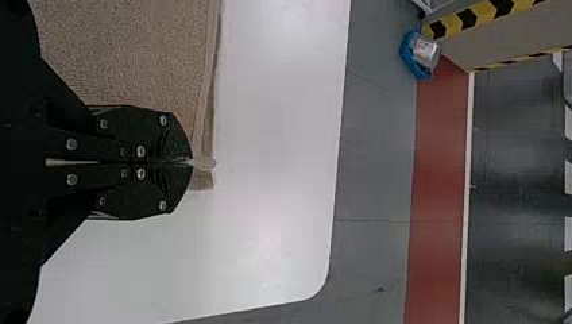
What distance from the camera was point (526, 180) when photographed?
3595 millimetres

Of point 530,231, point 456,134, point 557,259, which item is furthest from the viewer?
point 557,259

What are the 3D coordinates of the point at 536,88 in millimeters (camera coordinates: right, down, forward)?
(3334, -981, 3936)

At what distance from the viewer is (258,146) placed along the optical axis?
343 mm

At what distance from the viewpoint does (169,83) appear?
27.2cm

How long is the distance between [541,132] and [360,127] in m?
3.879

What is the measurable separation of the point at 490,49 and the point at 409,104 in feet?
2.636

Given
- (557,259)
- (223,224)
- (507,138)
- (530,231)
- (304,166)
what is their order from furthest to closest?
(557,259) > (530,231) > (507,138) > (304,166) > (223,224)

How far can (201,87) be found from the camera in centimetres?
29.2

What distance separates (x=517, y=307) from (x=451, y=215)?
1966 mm

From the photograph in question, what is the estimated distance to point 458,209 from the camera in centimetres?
242.5

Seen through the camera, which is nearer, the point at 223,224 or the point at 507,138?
the point at 223,224

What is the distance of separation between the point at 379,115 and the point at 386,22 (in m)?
0.620

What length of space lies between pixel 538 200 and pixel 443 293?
2774mm

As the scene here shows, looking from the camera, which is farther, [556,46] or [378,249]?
[556,46]

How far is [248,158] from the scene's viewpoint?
0.335 meters

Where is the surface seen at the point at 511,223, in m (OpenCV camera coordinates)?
(2.459, 0.696, 3.221)

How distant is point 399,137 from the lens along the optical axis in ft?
6.321

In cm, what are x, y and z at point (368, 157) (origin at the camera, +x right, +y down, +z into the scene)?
(46.3, -2.1, 172.6)

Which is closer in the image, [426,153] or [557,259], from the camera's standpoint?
[426,153]

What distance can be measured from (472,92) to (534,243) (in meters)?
2.497

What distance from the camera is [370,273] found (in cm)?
171.3

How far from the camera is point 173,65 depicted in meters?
0.275
